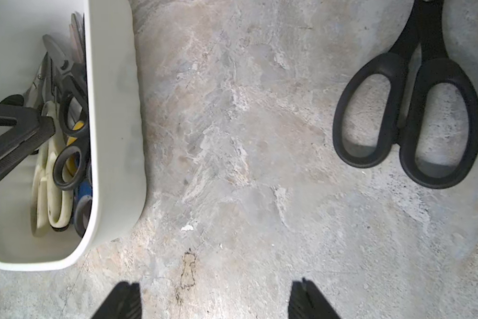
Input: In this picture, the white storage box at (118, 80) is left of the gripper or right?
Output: Left, no doubt.
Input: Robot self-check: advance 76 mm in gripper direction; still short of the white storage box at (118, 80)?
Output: Yes.
